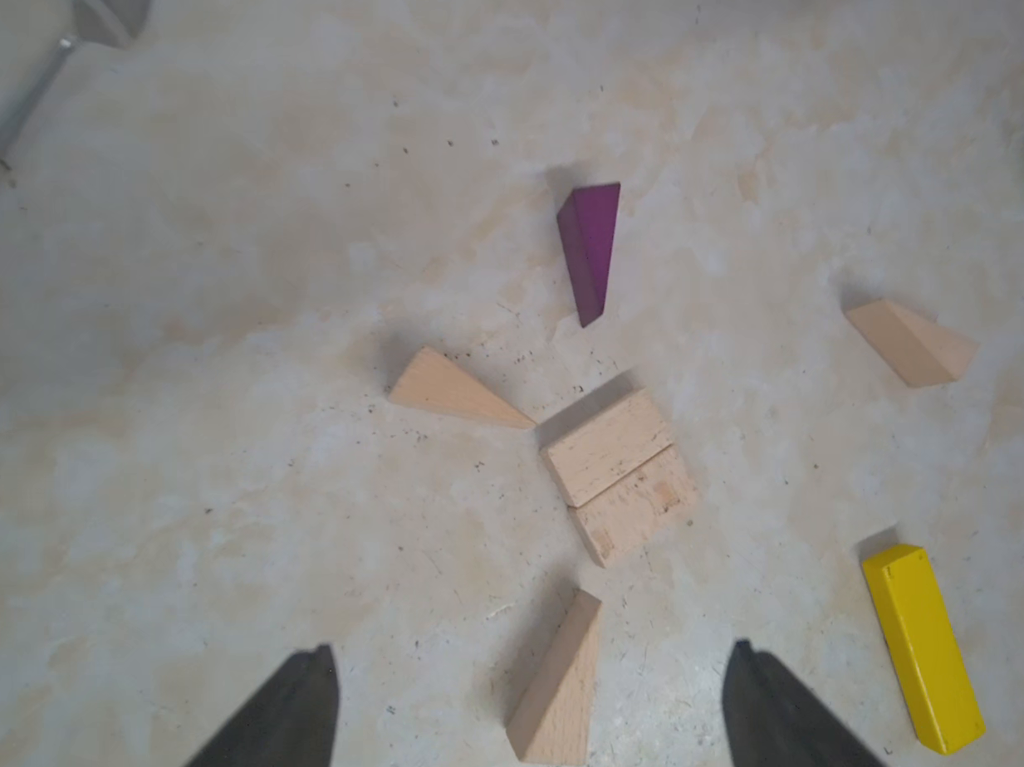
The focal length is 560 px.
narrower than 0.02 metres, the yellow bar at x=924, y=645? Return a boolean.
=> False
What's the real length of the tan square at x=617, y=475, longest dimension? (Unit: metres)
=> 0.059 metres
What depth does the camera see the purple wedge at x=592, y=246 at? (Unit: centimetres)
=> 25.7 centimetres
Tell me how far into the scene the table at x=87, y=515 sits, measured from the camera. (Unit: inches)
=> 8.7 inches
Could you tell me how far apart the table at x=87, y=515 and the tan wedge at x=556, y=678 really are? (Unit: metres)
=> 0.197 metres
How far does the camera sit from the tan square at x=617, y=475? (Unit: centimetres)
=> 25.6 centimetres
